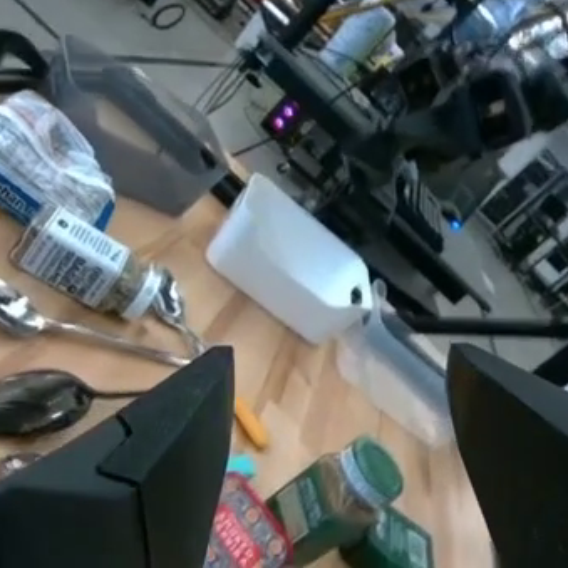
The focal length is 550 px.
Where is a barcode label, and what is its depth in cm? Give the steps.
Location: (76, 258)
Opposite edges: (37, 235), (114, 282)
Size in the image = sqrt((114 - 37)**2 + (282 - 235)**2) = 90 px
Physical size ~ 6.4 cm
Depth = focal length * physical size / size in the image = 550 * 6.4 / 90 = 39.1 cm
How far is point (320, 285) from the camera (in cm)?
72.0
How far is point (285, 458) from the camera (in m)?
0.47
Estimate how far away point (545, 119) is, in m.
0.50
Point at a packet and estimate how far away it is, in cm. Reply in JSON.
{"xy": [15, 151], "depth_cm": 42.1}
